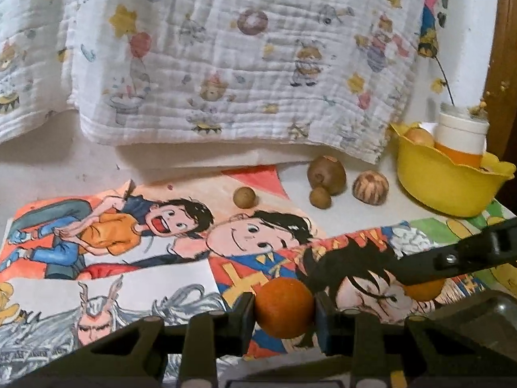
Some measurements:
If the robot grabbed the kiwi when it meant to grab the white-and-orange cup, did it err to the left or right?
left
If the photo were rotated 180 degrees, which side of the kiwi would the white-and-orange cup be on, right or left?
left
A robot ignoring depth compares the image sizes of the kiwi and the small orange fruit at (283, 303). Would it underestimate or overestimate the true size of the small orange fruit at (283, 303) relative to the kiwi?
overestimate
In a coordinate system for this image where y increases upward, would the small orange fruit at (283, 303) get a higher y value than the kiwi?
no
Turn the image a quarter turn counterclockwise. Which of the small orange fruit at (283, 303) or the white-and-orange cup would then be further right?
the small orange fruit
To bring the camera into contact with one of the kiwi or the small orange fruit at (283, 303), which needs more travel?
the kiwi
